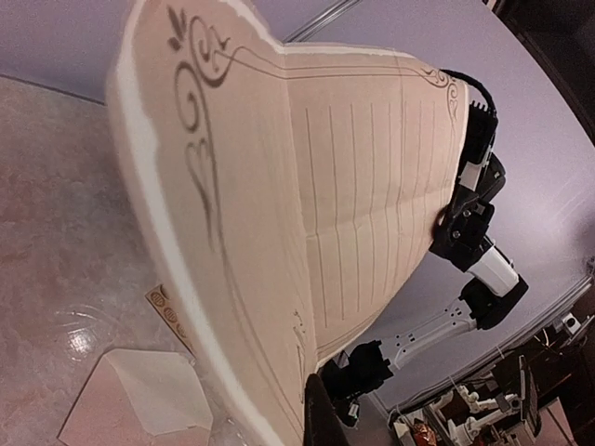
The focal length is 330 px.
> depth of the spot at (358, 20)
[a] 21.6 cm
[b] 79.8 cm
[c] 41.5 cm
b
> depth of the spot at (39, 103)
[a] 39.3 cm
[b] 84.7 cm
a
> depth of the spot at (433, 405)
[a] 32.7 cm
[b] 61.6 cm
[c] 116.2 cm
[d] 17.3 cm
c
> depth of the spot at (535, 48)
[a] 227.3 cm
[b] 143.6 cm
a
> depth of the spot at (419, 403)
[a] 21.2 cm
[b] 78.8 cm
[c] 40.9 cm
b
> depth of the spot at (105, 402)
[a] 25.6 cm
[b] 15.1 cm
a
